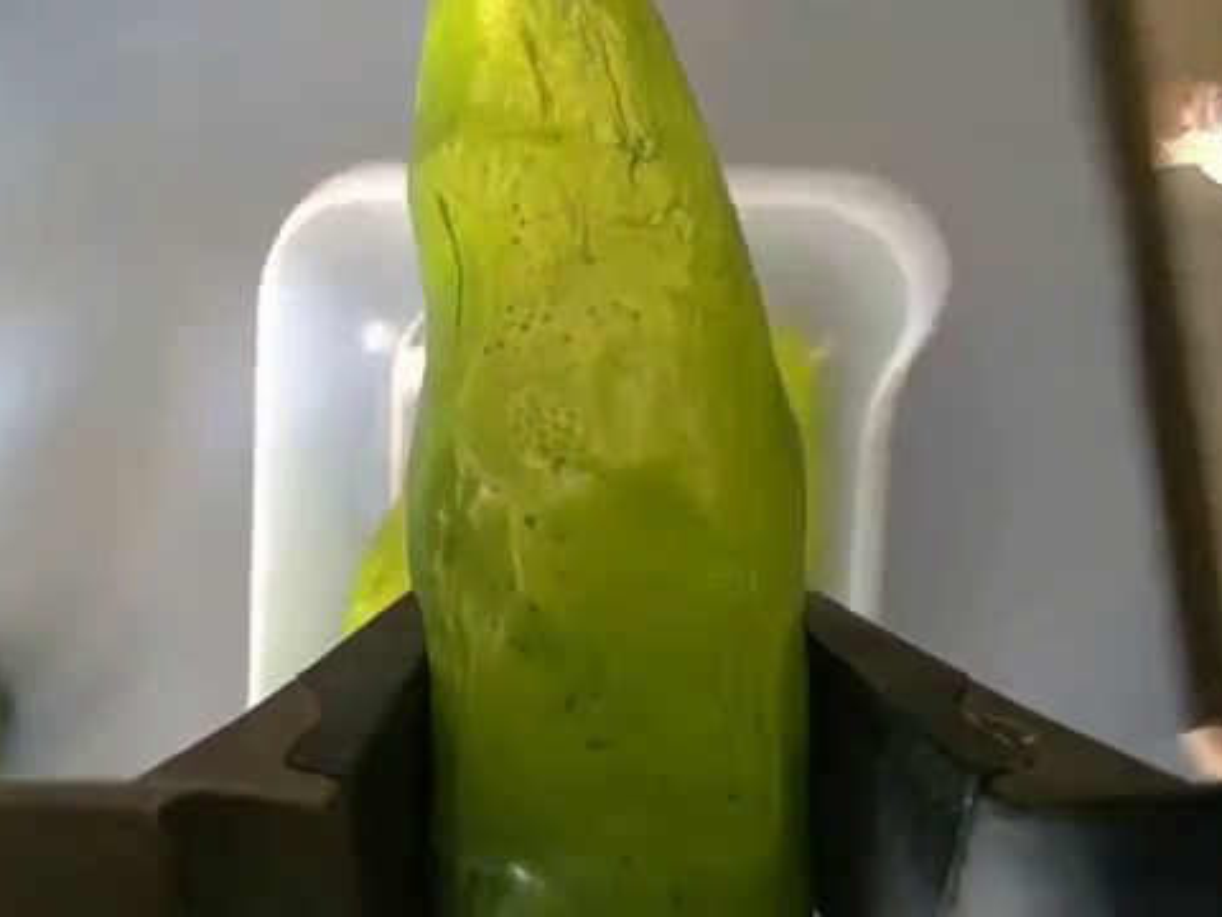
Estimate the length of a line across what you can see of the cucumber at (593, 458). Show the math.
True size ~ 3.7 cm
Edges: (412, 460), (799, 456)
Apparent size = sqrt((799 - 412)**2 + (460 - 456)**2) = 387 px
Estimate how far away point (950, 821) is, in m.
0.06
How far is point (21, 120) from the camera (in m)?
0.27
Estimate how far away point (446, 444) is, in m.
0.08
